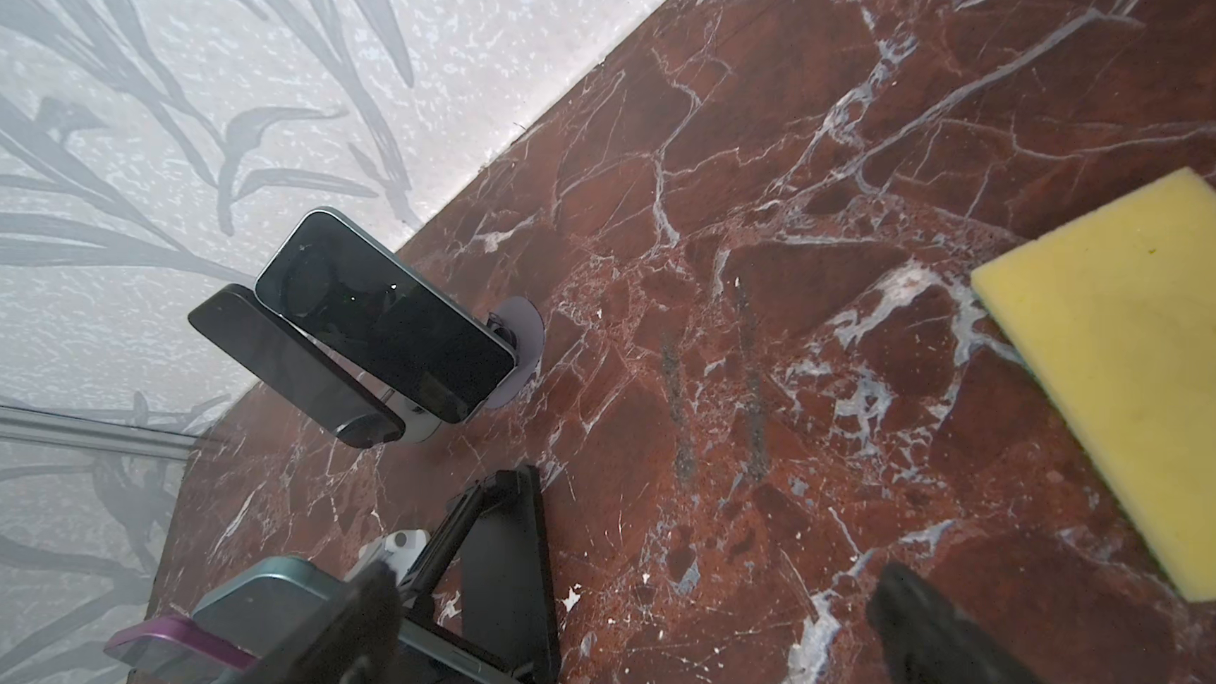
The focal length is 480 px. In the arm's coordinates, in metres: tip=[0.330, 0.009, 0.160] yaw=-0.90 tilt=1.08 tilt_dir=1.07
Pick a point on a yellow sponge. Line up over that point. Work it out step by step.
Yellow sponge: at (1162, 316)
Where the gripper would land: (832, 582)
Offset right in the picture ≈ 0.126 m
Offset up in the picture ≈ 0.072 m
Picture right, in the arm's axes = (cos(yaw), sin(yaw)) = (cos(-0.90), sin(-0.90)) = (0.622, -0.783)
Picture up, in the arm's axes = (-sin(yaw), cos(yaw)) = (0.783, 0.622)
Move = offset right × picture right + offset up × picture up = 0.126 × (0.622, -0.783) + 0.072 × (0.783, 0.622) = (0.135, -0.054) m
Target = tip + move = (0.330, 0.009) + (0.135, -0.054) = (0.465, -0.045) m
Length of the move = √(0.135² + (-0.054)²) = 0.145 m
Lined up before the move (within 0.02 m)? 0.145 ≥ 0.02, so no
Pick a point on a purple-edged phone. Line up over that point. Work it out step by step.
Purple-edged phone: at (165, 646)
Where the gripper would land: (832, 582)
Offset right in the picture ≈ -0.284 m
Offset up in the picture ≈ -0.023 m
Picture right, in the arm's axes = (cos(yaw), sin(yaw)) = (cos(-0.90), sin(-0.90)) = (0.622, -0.783)
Picture up, in the arm's axes = (-sin(yaw), cos(yaw)) = (0.783, 0.622)
Move = offset right × picture right + offset up × picture up = -0.284 × (0.622, -0.783) + (-0.023) × (0.783, 0.622) = (-0.195, 0.208) m
Target = tip + move = (0.330, 0.009) + (-0.195, 0.208) = (0.135, 0.217) m
Length of the move = √((-0.195)² + 0.208²) = 0.285 m
Lined up before the move (within 0.02 m)? 0.285 ≥ 0.02, so no
